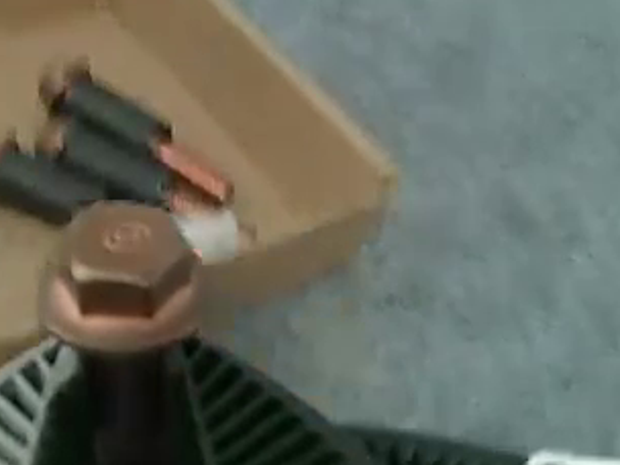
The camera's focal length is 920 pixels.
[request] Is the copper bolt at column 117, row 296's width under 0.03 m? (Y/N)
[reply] Y
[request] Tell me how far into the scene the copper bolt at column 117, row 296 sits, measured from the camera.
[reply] 113 mm
